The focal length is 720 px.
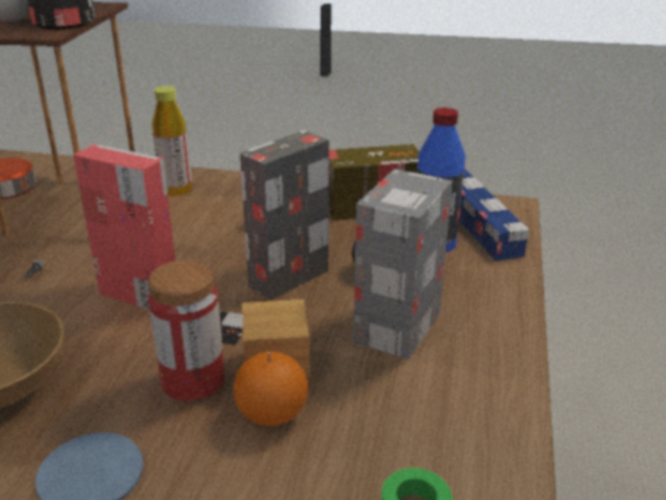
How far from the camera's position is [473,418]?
669 mm

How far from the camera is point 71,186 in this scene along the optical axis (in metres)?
1.099

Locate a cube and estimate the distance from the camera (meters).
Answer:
[277,330], 0.680 meters

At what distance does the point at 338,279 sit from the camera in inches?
34.41

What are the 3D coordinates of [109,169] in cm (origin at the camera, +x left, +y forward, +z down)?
(23.2, 73.9, -8.4)

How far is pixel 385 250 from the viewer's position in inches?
27.32

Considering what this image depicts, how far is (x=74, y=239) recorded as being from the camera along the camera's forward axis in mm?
955

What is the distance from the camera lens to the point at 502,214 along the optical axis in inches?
36.75

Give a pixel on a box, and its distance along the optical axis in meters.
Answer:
(125,219), 0.763 meters

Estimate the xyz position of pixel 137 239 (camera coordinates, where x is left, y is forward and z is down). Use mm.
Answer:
(211, 769, -11)

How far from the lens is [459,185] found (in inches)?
35.10

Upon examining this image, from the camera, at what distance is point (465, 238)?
0.964 m

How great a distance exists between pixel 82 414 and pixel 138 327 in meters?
0.138

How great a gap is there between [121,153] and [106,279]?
0.156 meters
